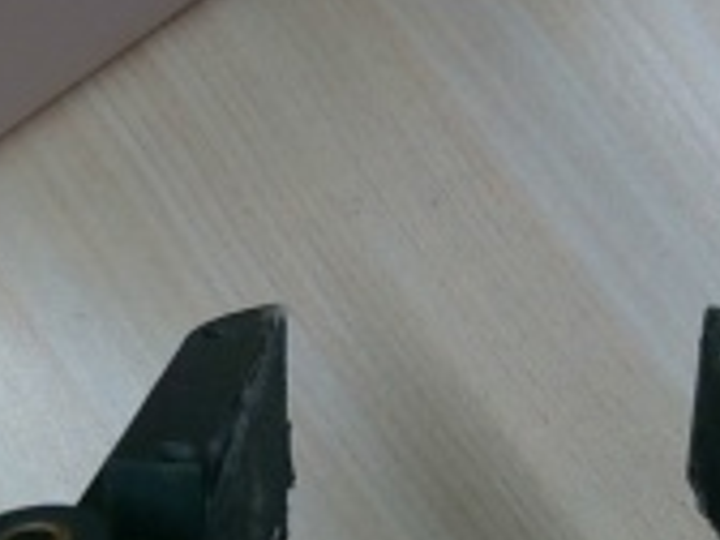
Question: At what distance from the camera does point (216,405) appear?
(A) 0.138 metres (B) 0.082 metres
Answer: (B)

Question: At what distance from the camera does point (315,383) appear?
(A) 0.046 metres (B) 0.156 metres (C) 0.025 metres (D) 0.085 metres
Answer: (B)

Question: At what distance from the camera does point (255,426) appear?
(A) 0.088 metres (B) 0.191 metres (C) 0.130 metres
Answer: (A)

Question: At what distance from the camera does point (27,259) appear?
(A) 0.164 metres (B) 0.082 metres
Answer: (A)

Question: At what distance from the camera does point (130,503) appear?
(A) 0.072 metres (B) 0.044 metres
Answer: (A)

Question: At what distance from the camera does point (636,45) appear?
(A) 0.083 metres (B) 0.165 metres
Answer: (B)

